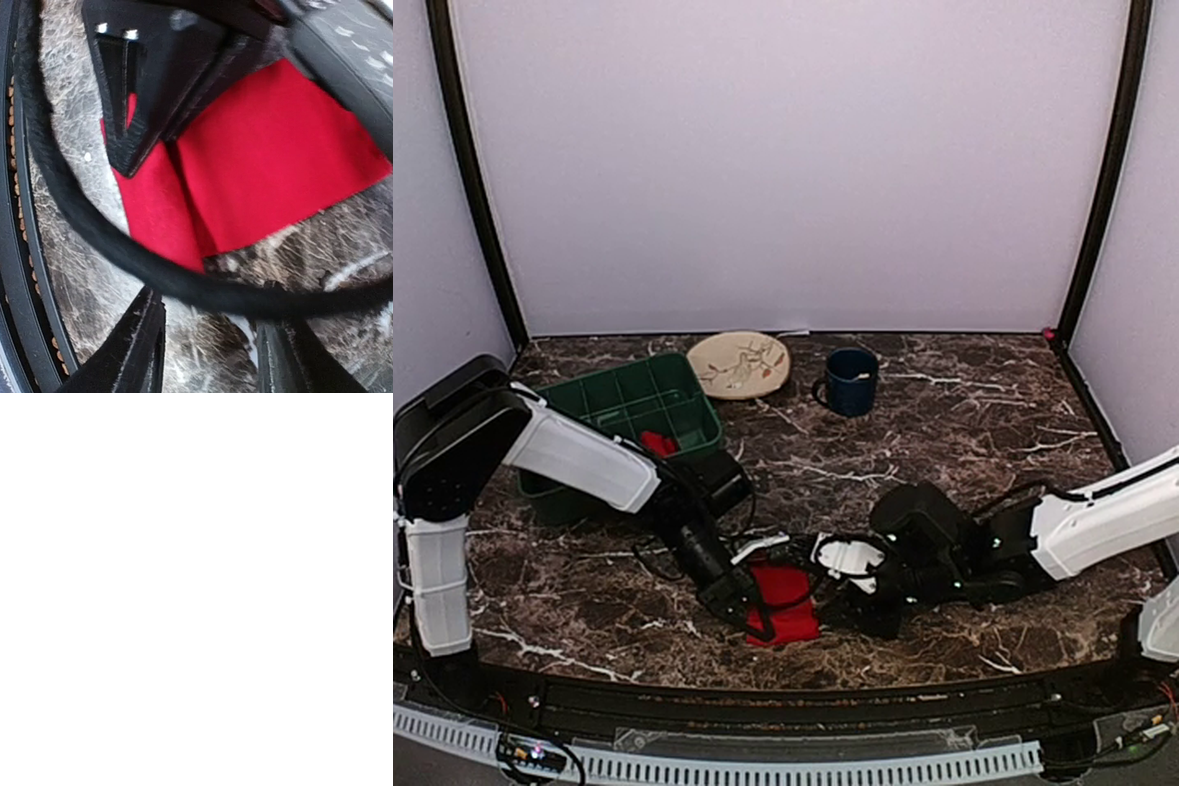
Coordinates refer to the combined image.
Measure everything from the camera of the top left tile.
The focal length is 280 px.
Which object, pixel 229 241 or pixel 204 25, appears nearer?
pixel 204 25

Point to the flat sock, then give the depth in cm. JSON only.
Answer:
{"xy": [283, 156], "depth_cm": 12.9}

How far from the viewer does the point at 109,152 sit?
12.6cm

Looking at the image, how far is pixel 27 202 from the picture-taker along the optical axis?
147 millimetres

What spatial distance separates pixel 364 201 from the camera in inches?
4.93

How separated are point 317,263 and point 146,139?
0.317 feet

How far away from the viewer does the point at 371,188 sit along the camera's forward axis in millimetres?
126

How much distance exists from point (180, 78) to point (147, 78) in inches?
0.44

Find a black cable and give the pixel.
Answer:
(201, 290)

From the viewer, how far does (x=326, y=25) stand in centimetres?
4.9

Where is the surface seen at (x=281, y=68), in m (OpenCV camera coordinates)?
(0.045, -0.069, 0.135)

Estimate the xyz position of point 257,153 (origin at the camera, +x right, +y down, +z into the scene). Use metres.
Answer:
(0.029, -0.020, 0.130)

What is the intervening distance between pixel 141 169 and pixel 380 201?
4.75 inches

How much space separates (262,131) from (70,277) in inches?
4.95

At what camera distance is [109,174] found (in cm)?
14.3

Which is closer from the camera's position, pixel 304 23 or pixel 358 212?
pixel 304 23

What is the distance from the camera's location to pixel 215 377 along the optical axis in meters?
0.122

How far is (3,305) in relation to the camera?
142 millimetres
